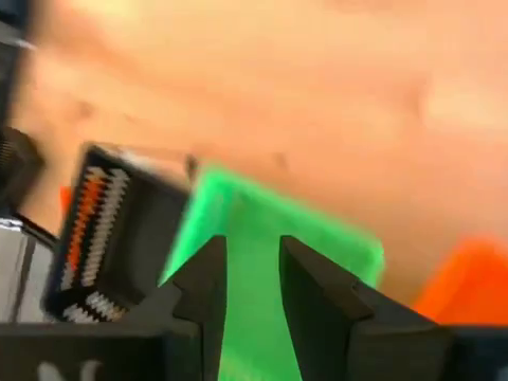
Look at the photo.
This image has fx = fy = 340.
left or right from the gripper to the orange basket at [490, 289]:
right
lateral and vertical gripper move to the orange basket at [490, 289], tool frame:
24.1 centimeters right; 14.3 centimeters down
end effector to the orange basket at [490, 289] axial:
16.6 centimeters
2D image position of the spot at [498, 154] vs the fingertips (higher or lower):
higher
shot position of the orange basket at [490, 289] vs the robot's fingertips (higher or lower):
lower
